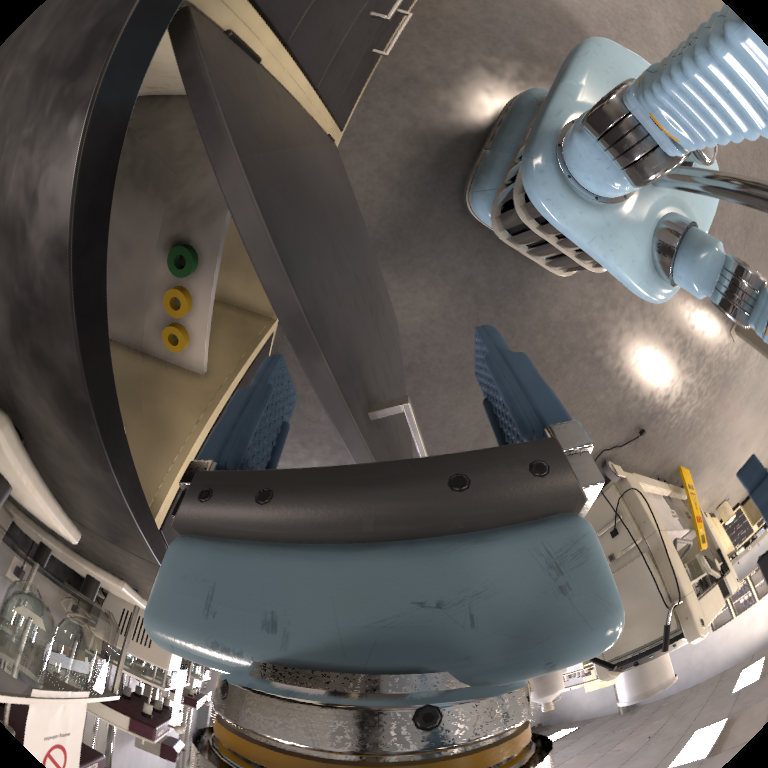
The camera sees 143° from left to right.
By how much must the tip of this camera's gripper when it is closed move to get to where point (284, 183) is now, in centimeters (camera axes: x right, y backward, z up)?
(-6.9, -2.6, 13.2)

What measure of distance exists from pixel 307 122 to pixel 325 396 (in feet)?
1.31

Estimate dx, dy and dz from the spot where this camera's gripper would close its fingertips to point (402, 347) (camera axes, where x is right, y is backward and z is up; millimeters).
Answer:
(68, -948, 121)

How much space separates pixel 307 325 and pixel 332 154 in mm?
523

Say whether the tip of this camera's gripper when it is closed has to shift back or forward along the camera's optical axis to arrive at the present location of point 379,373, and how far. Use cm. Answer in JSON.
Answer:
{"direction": "forward", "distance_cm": 20.8}

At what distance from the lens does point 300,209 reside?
205 mm

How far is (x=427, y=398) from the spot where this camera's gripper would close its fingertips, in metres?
1.09

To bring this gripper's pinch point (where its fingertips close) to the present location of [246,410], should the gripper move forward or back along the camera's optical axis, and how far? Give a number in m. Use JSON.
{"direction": "back", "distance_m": 0.041}

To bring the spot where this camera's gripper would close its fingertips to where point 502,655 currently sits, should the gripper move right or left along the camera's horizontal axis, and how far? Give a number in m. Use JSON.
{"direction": "right", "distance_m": 0.019}

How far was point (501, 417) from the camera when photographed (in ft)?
0.36

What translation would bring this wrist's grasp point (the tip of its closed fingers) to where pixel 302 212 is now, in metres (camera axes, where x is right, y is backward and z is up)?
(-0.061, -0.056, 0.123)

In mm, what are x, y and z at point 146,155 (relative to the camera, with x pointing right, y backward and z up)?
(-422, -321, 406)

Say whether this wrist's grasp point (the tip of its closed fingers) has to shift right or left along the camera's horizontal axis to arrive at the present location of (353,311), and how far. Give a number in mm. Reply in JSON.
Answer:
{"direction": "left", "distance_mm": 29}

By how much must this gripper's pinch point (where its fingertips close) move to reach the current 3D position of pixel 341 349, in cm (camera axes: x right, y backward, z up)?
(-3.0, -7.4, 1.5)

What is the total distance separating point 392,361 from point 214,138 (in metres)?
0.43

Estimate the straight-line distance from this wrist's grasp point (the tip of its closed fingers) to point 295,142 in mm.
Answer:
257

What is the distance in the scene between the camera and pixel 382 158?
74.0 cm

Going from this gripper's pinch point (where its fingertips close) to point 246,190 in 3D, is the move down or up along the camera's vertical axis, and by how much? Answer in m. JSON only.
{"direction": "up", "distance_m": 0.091}

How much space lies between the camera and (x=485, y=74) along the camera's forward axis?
0.56m

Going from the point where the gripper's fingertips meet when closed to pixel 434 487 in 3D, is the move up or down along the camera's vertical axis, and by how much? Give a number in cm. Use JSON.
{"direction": "down", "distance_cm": 3.1}
